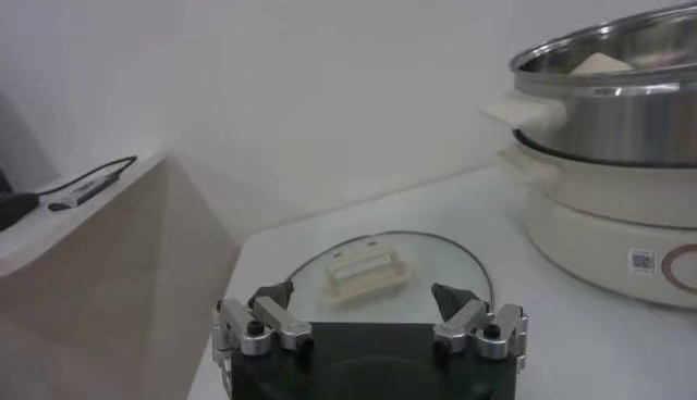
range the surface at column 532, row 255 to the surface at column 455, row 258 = 9cm
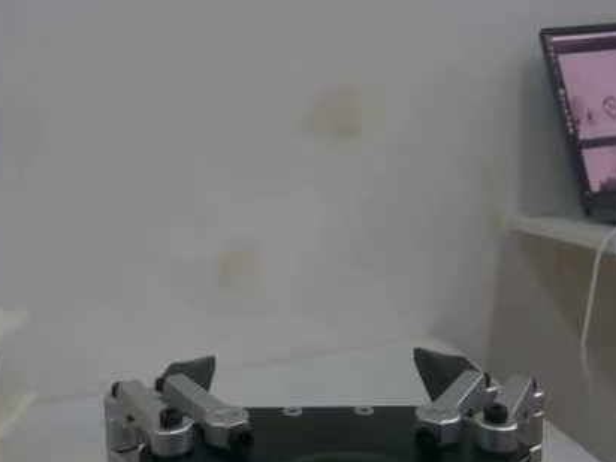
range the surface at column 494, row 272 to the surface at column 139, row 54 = 56cm
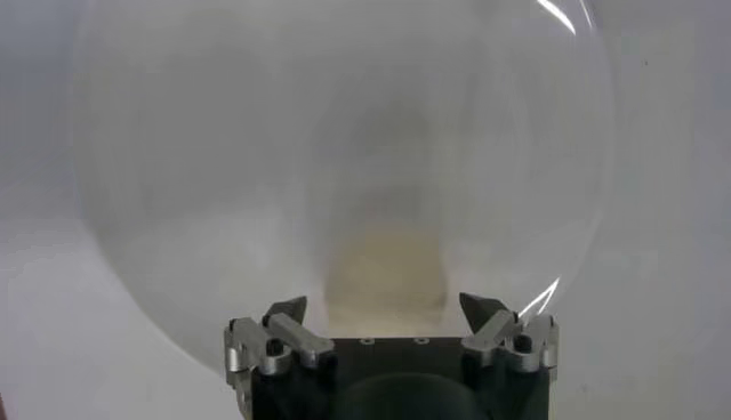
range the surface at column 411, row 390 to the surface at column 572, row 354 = 22cm
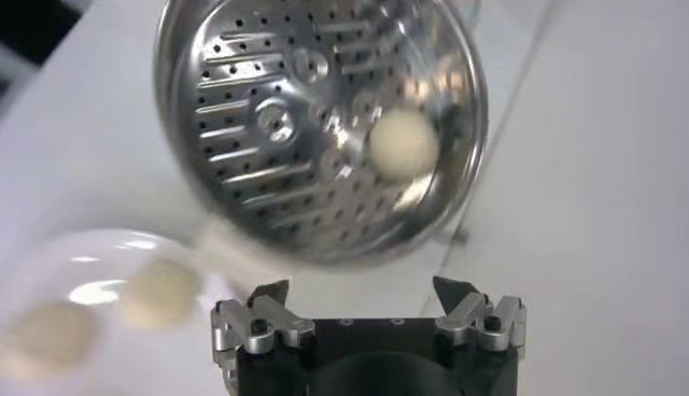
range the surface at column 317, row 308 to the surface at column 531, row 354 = 39cm
